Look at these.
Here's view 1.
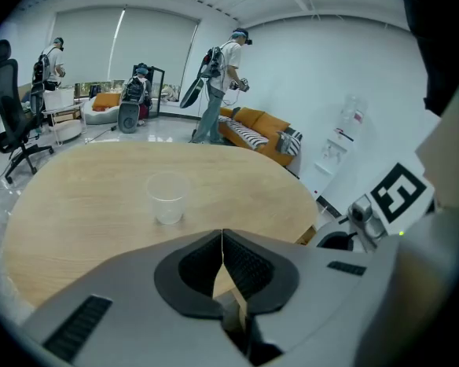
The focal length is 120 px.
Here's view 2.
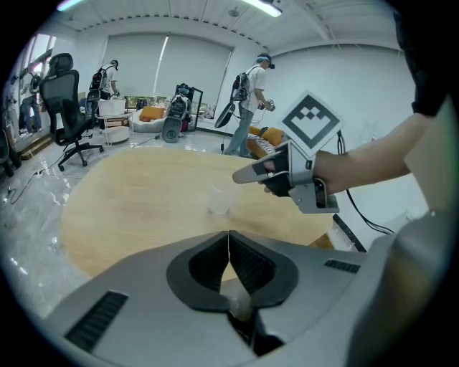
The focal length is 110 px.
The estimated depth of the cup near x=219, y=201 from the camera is 21.5 centimeters.
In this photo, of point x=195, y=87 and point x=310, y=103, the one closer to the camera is point x=310, y=103.
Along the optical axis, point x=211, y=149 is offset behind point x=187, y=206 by 164.9 centimeters.
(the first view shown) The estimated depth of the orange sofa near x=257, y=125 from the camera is 178.9 centimeters.
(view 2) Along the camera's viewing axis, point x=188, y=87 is 181.9 centimeters out.
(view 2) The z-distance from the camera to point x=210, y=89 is 242.4 centimeters.
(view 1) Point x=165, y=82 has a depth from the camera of 196.4 centimeters.
